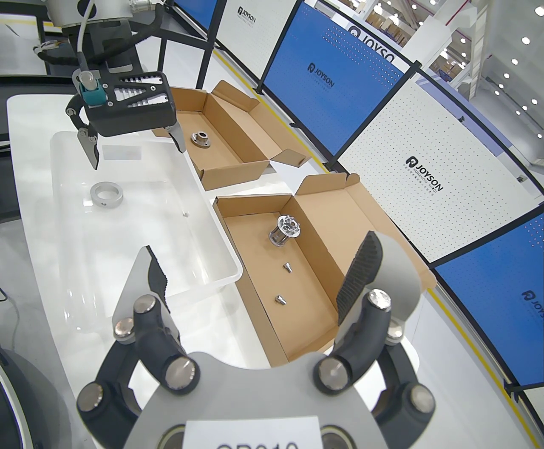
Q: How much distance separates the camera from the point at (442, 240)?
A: 169.5 centimeters.
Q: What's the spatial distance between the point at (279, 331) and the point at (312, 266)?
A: 16.8 centimeters.
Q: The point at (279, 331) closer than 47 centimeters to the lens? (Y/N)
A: Y.
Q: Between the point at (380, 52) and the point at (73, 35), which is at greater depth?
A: The point at (380, 52).
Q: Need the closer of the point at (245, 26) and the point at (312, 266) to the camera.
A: The point at (312, 266).
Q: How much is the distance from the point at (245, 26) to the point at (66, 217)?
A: 345.6 centimeters.
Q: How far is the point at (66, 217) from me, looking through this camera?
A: 30.4 centimeters.
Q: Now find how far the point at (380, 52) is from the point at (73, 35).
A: 234.1 centimeters.
